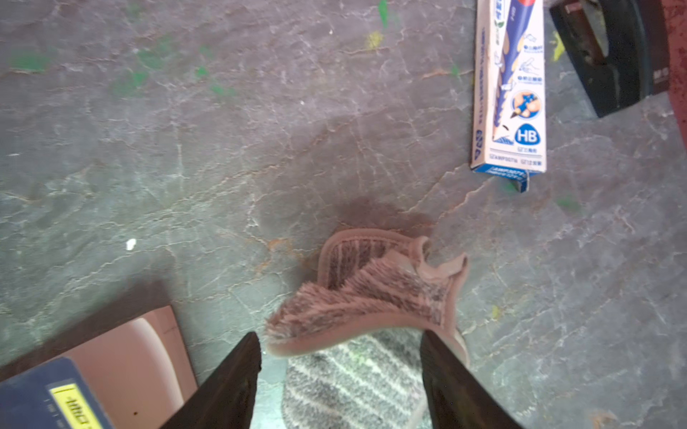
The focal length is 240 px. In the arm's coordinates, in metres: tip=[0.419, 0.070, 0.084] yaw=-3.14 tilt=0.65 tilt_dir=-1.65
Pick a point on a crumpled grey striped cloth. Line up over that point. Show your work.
Crumpled grey striped cloth: pixel (364, 297)
Where the gripper would land: (337, 334)
Error right in the image ≈ 0.015 m
Error up in the image ≈ 0.014 m
Image right, in the arm's axes = (cos(yaw), sin(yaw)) = (cos(-3.14), sin(-3.14)) = (-1.000, -0.002)
Image up, in the arm's axes = (-sin(yaw), cos(yaw)) = (0.002, -1.000)
Move = error right × image right + error up × image up = 0.015 × (-1.000, -0.002) + 0.014 × (0.002, -1.000) = (-0.015, -0.014) m
Target = tip + move = (0.419, 0.070) + (-0.015, -0.014) = (0.404, 0.056) m
Distance to move = √((-0.015)² + (-0.014)²) = 0.021 m
Lined up before moving (within 0.02 m)? 0.021 ≥ 0.02, so no
